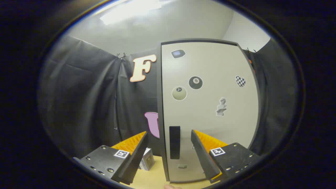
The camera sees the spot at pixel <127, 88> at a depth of 29 inches.
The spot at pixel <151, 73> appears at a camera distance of 27 inches.
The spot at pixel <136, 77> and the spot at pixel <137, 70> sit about 3 inches from each other.
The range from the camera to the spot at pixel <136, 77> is 28 inches.
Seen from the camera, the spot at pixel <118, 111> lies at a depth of 28 inches.
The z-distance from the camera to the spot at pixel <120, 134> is 28 inches.
